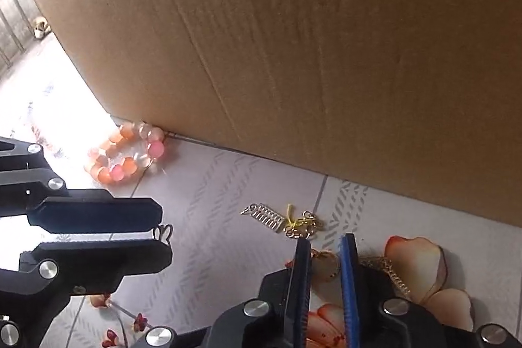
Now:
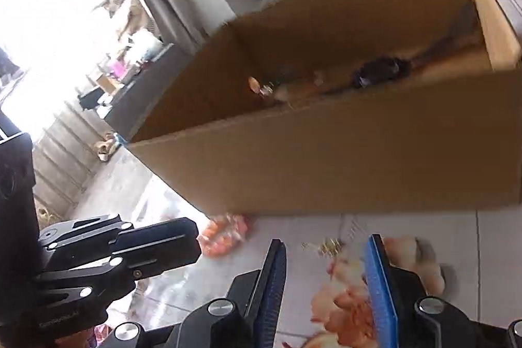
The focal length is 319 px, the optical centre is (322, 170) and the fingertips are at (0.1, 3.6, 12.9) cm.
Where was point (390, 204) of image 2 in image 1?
[403, 184]
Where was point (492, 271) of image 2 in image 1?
out of view
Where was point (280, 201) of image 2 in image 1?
[230, 127]
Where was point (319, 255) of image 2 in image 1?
[277, 230]
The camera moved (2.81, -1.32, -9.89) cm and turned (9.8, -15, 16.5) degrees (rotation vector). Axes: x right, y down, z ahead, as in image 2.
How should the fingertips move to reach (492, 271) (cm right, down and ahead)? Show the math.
Match in image 1: out of view, so can't triangulate
Depth by eye ≈ 16.1 cm
Right of the camera ≈ 10.0 cm
Down from the camera ≈ 5.9 cm
Offset = (right, down, depth) − fingertips = (10.0, 5.9, 16.1) − (0.1, 3.6, 12.9) = (9.9, 2.3, 3.2) cm
Between the fingers? no
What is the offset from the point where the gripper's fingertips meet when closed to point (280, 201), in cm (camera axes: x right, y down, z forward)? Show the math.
Match in image 1: (230, 127)
Lens distortion: small
With the camera's turn undone = (230, 127) rotated by (-9.8, 15, -16.5) degrees = (315, 197)
Parallax in x = 315 − 280 = 35 px
Pixels from centre = 315 − 322 = -7 px
Depth = (focal length × move right − pixels from centre × move ahead) / parallax = (319 × 2.81 − (-7) × (-9.89)) / 35 = (896.39 − 69.23) / 35 = 827.16 / 35 = 23.6 cm
Right of the camera = (x − centre x) × depth / focal length = (280 − 322) × 23.6 / 319 = -3.1 cm
Down from the camera = (y − centre y) × depth / focal length = (201 − 170) × 23.6 / 319 = 2.3 cm
Offset = (right, down, depth) − fingertips = (-3.1, 2.3, 23.6) − (0.1, 3.6, 12.9) = (-3.2, -1.3, 10.7) cm
Between the fingers? no
